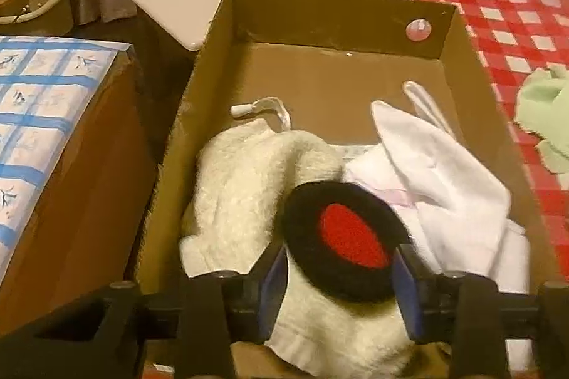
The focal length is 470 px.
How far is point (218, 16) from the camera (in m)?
0.361
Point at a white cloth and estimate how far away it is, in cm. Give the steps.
Pixel: (454, 206)
Endpoints: (408, 231), (484, 168)
Span in pixels = √((484 - 408)² + (231 - 168)²) = 99 px
True span ≈ 5.6 cm
Depth = focal length × true span / span in pixels = 470 × 5.6 / 99 = 26.6 cm
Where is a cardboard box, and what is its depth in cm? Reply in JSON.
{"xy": [324, 50], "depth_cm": 45.4}
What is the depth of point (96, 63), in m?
0.843
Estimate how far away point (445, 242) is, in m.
0.241
